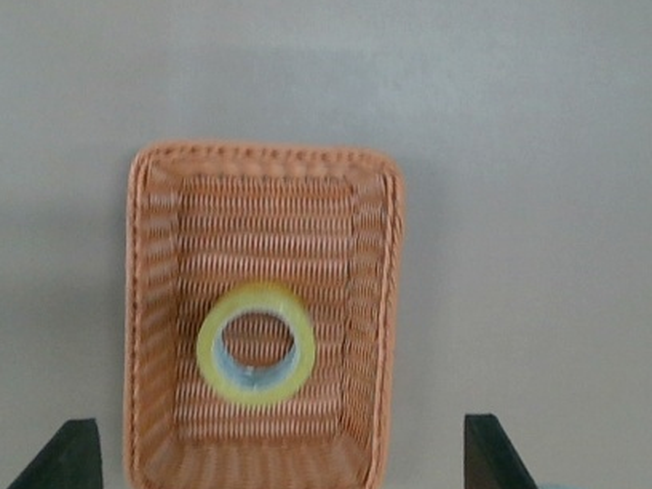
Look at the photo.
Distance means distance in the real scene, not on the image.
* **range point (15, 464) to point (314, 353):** 32 centimeters
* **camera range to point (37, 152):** 59 centimeters
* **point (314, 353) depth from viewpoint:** 60 centimeters
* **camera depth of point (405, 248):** 62 centimeters
